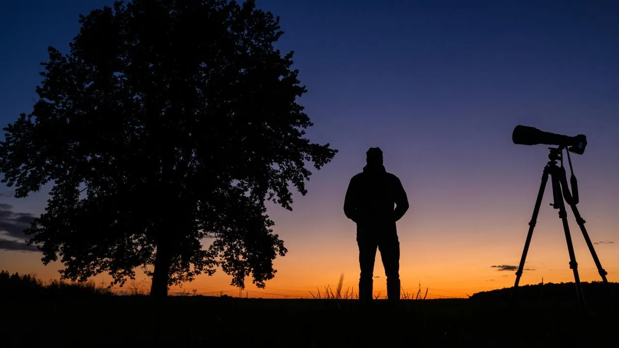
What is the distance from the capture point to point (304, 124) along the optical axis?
19031 mm

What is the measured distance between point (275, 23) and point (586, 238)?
15678mm

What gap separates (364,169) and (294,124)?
11182 mm

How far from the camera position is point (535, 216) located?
6457 millimetres

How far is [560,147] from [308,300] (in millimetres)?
6442

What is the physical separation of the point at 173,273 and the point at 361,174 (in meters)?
15.0

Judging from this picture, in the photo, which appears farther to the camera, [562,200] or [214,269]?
[214,269]

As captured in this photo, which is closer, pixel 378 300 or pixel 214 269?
pixel 378 300

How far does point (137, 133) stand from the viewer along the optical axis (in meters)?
16.8

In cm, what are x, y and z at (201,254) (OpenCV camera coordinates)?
(-450, 336, 1891)

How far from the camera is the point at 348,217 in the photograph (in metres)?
7.87

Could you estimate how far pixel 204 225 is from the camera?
58.7 ft

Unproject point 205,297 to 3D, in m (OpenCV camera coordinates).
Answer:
(-3.18, 3.77, 13.84)

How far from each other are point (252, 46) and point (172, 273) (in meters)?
10.5

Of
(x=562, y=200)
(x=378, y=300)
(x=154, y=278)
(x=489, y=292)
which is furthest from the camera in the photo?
(x=154, y=278)

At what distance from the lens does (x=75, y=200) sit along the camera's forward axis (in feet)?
56.5

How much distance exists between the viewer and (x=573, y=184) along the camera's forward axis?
6426 mm

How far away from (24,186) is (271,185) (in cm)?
951

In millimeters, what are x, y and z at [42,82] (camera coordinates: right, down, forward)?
(-9931, -3394, 16891)

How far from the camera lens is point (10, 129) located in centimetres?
1711

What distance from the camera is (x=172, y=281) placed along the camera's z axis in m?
20.5

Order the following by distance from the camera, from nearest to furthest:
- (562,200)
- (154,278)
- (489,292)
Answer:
(562,200) → (489,292) → (154,278)
